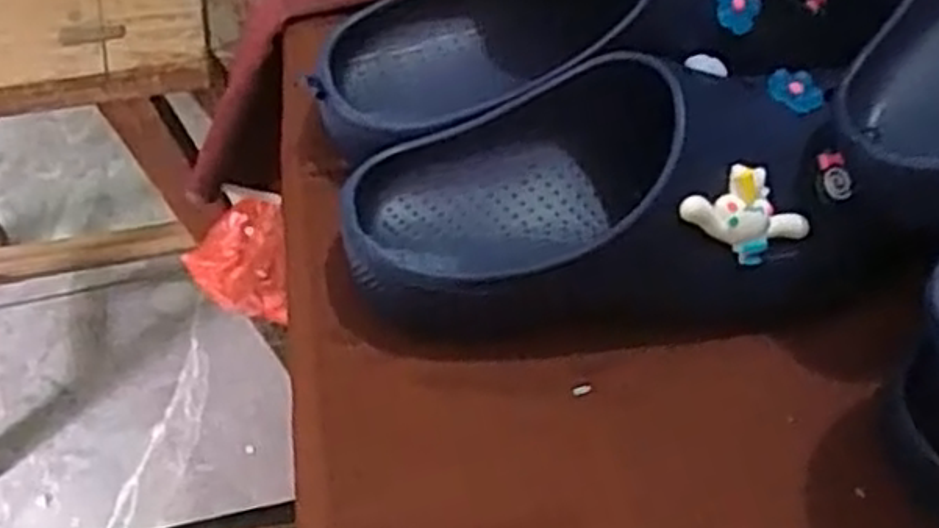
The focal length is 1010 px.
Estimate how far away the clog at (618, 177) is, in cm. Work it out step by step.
Opposite edges: (345, 256), (895, 233)
Physical size ~ 23.6 cm
Apparent size = sqrt((895 - 345)**2 + (256 - 233)**2) = 550 px
Distance = focal length * physical size / apparent size = 1010 * 23.6 / 550 = 43.3 cm
